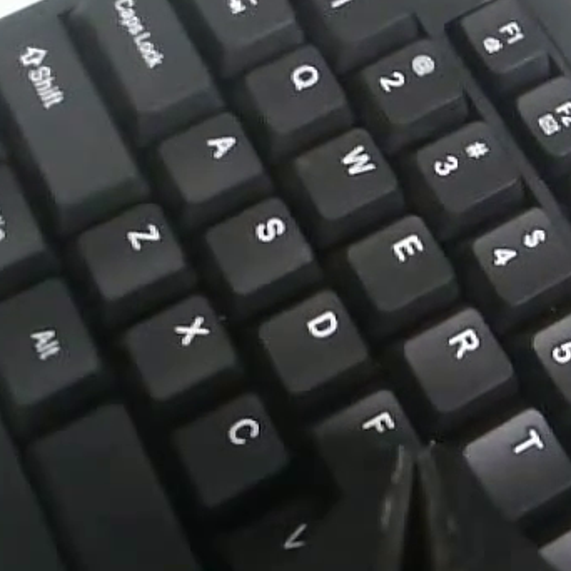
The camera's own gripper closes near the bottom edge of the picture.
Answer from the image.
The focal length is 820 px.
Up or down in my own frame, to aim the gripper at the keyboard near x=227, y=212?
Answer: Up.
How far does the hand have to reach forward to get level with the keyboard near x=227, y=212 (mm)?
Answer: 36 millimetres.
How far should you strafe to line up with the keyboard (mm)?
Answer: Left: 31 millimetres.
